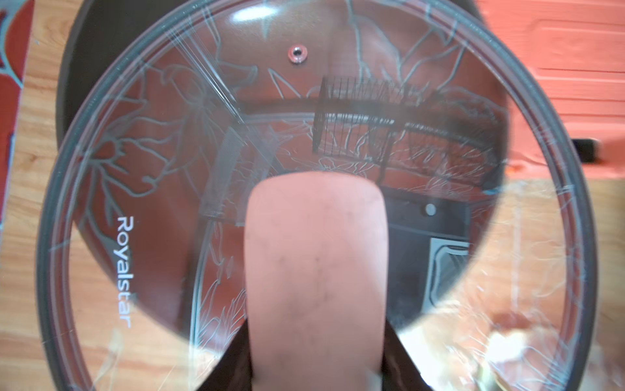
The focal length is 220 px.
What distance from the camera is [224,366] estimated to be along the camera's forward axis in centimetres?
6.0

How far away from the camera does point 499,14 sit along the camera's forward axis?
196mm

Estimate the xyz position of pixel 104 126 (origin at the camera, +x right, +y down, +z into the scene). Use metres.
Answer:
(-0.113, -0.031, 0.116)

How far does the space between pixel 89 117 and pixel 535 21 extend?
345 millimetres

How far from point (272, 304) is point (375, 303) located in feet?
0.100

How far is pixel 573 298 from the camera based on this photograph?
0.113 meters

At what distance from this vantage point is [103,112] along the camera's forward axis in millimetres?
115

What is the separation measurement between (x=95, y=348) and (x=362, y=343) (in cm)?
31.2

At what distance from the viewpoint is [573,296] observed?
4.44 inches

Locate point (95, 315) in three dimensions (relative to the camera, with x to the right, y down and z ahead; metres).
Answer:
(-0.229, 0.123, 0.226)

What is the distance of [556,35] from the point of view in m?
0.201

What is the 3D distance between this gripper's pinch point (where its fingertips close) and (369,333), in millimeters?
34

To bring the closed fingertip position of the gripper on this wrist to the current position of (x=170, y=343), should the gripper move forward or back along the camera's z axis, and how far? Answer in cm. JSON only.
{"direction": "forward", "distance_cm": 13.9}

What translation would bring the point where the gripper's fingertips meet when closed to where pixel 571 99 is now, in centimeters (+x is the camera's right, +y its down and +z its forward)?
(24.1, -12.9, 11.0)

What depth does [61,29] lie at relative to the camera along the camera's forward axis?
209 millimetres

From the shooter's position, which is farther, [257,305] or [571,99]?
[571,99]

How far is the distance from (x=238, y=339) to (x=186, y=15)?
0.493ft

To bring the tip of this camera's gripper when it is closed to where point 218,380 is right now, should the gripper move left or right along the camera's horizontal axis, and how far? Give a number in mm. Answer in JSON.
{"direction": "left", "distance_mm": 25}

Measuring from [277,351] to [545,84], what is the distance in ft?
0.972

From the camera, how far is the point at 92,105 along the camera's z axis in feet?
0.358

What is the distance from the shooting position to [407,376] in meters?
0.060

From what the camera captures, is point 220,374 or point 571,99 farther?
point 571,99

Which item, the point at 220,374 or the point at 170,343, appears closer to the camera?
the point at 220,374

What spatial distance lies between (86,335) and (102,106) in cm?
24.8

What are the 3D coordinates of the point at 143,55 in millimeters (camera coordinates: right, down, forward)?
(-95, -68, 119)
